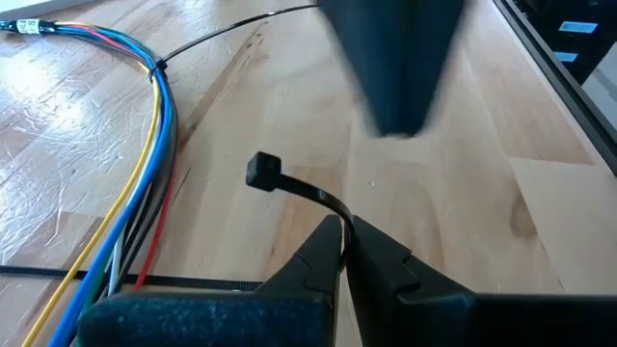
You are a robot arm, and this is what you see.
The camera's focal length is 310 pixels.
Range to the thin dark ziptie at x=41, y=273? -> From where the picture was taken, the thin dark ziptie at x=41, y=273 is about 12.1 cm away.
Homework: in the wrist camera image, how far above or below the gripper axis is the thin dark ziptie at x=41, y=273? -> In the tool frame, the up-or-down offset from the tool line to the thin dark ziptie at x=41, y=273 is 2.2 cm down.
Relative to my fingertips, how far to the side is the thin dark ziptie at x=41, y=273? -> The lateral shift required before the jaws line up with the thin dark ziptie at x=41, y=273 is 11.5 cm to the left.
